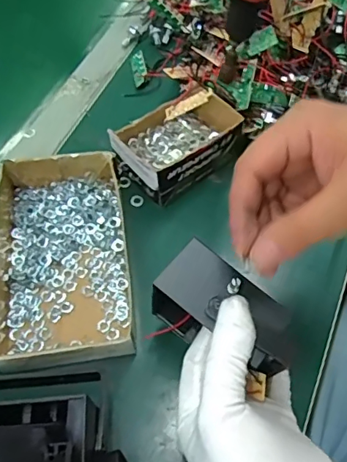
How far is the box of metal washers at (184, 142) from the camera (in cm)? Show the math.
Endpoints: (122, 173), (243, 117)
Real span ≈ 12.6 cm
Apparent span = √((243 - 122)² + (173 - 117)²) = 133 px
Focal length ≈ 490 px
Depth = focal length · real span / apparent span = 490 · 12.6 / 133 = 46.4 cm
